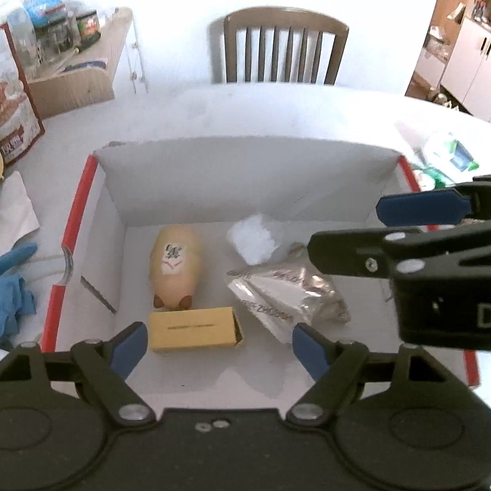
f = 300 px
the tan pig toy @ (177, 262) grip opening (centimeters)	4
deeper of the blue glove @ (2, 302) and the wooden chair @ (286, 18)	wooden chair
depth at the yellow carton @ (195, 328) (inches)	8
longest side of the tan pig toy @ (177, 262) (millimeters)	69
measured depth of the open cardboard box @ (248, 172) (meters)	0.23
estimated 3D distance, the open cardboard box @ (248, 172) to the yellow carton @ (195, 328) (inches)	5
